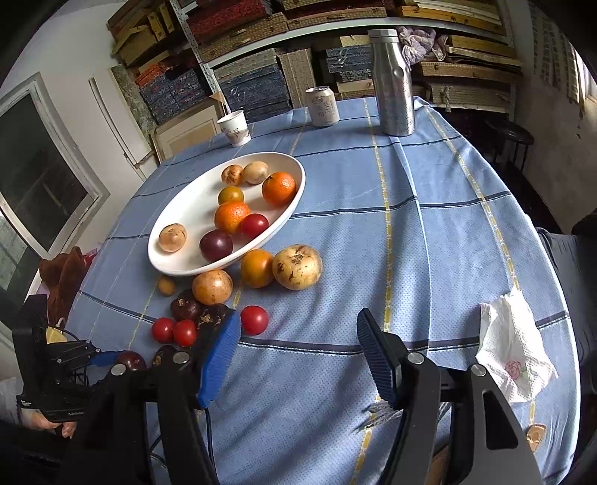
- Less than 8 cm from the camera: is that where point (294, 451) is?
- No.
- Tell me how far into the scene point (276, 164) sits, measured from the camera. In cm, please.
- Around 34.6 cm.
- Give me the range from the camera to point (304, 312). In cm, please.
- It's about 20.6 cm away.
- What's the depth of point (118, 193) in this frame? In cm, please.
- Estimated at 112.6 cm.
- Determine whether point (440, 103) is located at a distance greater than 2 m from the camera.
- No.
